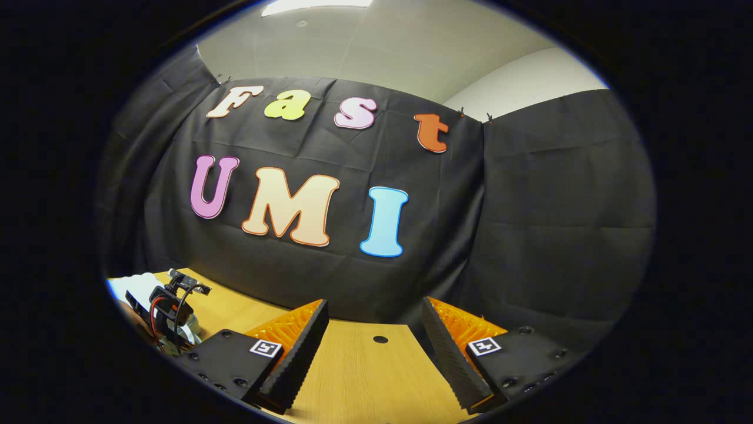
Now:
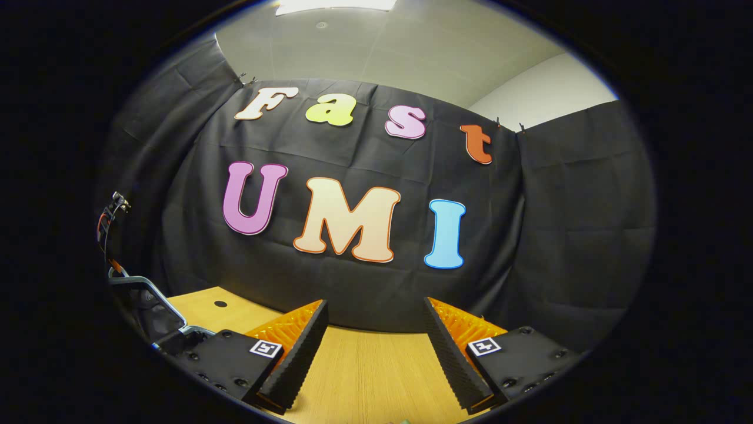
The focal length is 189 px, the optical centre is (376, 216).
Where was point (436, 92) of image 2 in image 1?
[411, 86]
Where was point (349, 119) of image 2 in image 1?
[301, 113]
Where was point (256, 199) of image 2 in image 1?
[214, 188]
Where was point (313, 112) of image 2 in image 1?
[271, 108]
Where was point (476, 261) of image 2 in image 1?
[419, 251]
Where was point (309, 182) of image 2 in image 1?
[258, 172]
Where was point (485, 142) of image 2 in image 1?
[441, 131]
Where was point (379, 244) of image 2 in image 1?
[315, 228]
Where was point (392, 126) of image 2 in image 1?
[341, 118]
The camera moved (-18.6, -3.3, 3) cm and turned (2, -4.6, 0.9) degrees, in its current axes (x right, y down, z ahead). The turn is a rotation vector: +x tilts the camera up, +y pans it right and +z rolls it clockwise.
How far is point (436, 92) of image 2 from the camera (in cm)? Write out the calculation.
Same point in image 1: (411, 86)
Lens distortion: too large to triangulate
Depth ~ 190.2 cm
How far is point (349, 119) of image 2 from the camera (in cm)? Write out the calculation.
Same point in image 1: (301, 113)
Lens distortion: too large to triangulate
Depth ~ 75.9 cm
